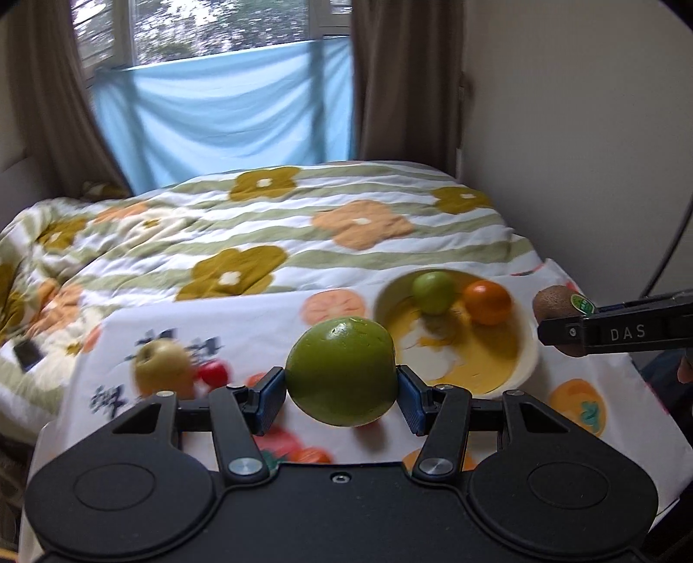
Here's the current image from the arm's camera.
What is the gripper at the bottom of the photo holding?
It is holding a round green fruit.
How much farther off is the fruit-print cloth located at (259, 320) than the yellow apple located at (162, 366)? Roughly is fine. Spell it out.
twelve centimetres
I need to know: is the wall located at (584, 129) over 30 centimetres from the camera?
yes
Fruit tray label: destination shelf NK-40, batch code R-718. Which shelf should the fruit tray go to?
The fruit tray should go to shelf NK-40.
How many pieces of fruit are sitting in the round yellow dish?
Two pieces
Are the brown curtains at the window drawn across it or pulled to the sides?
The brown curtains are pulled to the sides.
